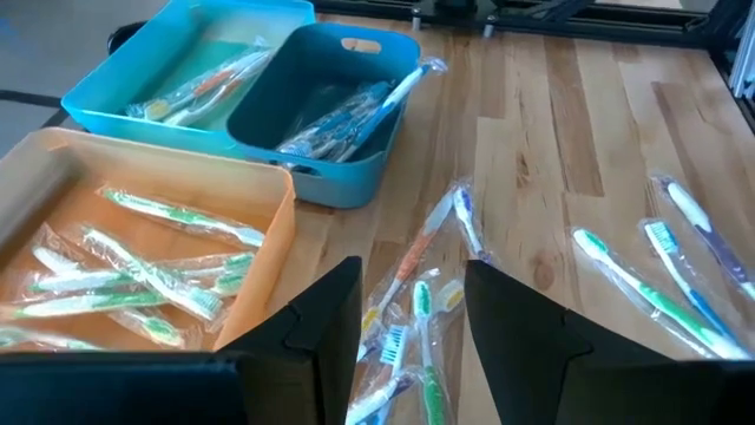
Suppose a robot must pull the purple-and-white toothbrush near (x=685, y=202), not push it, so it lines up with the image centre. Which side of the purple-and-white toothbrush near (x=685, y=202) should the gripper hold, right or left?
Left.
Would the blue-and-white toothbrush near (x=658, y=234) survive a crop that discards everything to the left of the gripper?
Yes.
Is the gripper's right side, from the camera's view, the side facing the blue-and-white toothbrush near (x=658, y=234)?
Yes.
